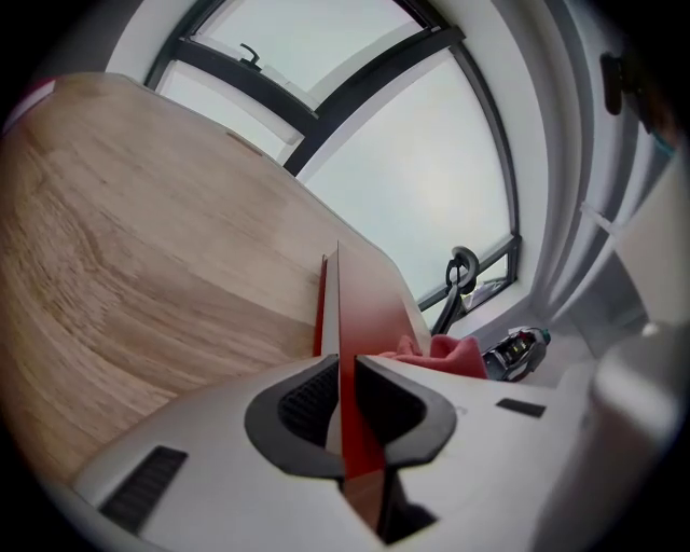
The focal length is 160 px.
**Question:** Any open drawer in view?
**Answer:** no

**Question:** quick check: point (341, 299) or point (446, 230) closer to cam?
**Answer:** point (341, 299)

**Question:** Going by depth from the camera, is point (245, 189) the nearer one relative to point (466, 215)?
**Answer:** yes

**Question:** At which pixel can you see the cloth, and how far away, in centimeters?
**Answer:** (444, 353), 12.1 centimetres

